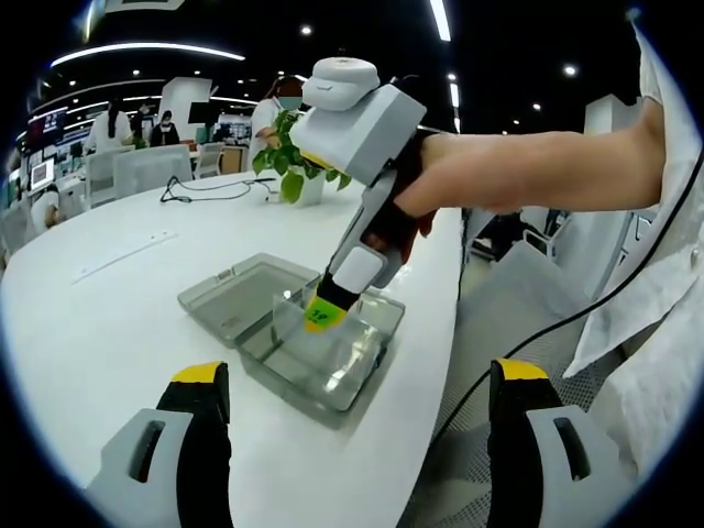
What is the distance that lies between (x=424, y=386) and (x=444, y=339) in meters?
0.09

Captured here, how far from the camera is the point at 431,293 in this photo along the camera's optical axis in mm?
390

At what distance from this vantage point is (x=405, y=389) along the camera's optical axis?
21.1cm

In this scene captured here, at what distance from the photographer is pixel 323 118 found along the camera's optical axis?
0.371 feet

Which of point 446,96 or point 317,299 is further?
point 446,96

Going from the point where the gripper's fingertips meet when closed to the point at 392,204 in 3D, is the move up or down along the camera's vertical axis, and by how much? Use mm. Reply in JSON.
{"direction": "up", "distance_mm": 90}

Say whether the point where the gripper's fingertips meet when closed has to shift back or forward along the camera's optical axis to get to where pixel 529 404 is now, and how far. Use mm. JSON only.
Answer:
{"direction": "back", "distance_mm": 60}

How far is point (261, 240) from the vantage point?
448mm

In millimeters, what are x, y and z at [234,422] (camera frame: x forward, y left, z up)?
(141, 104, -137)

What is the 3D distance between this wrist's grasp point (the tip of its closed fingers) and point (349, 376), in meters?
0.12

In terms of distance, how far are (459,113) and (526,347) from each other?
5663 mm

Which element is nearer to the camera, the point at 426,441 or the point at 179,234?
the point at 426,441

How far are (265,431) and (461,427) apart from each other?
17.4 centimetres

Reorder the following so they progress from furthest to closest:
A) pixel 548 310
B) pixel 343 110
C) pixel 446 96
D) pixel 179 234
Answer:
pixel 446 96
pixel 179 234
pixel 548 310
pixel 343 110

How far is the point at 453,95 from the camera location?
140.93 inches

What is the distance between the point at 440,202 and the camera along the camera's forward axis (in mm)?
120

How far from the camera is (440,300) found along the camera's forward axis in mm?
375

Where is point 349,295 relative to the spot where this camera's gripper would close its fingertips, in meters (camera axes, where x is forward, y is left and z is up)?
(0.033, 0.009, 0.037)

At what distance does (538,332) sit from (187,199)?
905mm

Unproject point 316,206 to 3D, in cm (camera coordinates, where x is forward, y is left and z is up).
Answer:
(72.6, 13.2, 18.2)

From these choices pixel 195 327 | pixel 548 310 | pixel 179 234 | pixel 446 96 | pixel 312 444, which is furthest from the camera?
pixel 446 96

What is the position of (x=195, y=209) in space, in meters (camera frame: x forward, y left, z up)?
(0.538, 0.468, 0.153)

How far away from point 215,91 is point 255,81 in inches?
38.40

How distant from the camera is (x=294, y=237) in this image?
48.8 centimetres

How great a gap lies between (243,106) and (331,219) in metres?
5.30

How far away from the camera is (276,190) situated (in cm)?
80.4
